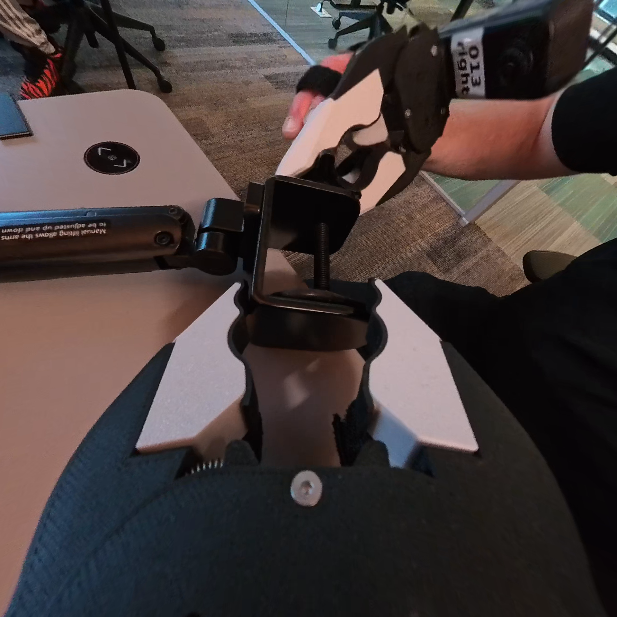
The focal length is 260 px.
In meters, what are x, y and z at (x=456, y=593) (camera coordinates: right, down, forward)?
(0.022, 0.042, 0.038)

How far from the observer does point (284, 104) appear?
1.543 metres

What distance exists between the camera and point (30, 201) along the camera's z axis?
0.545ft

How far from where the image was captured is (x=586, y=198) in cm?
193.8

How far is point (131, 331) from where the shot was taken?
0.491ft

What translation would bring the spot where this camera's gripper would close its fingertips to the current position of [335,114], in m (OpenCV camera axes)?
(0.017, -0.110, 0.016)

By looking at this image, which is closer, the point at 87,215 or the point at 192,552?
the point at 192,552

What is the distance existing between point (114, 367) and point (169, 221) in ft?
0.276

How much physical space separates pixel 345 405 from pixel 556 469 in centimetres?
26.0

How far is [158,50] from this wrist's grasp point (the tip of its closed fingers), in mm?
2121

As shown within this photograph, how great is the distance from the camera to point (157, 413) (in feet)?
0.219

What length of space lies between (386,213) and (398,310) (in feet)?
4.626

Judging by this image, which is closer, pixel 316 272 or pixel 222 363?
pixel 222 363

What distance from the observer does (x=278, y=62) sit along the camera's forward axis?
170.7 cm

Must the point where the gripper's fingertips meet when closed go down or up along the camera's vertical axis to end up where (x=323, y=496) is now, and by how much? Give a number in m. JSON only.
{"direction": "down", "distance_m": 0.051}

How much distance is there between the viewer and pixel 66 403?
0.129 meters

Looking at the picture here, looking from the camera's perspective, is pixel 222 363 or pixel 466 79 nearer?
pixel 222 363

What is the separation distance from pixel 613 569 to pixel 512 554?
1.206ft

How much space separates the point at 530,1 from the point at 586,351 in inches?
10.52

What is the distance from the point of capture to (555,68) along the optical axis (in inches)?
5.41

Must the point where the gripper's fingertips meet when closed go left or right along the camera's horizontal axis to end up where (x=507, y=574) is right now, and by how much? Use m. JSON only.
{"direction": "right", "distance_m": 0.030}

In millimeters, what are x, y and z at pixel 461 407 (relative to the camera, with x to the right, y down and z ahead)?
(40, 26, 68)

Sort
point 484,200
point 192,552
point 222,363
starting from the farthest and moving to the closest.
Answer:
point 484,200 → point 222,363 → point 192,552

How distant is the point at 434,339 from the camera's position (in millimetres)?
91

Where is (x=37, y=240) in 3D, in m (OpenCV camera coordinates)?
(-0.133, -0.033, 0.126)

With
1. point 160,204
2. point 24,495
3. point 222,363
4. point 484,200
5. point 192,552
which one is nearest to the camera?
point 192,552

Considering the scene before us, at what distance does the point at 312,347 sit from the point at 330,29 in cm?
301.5
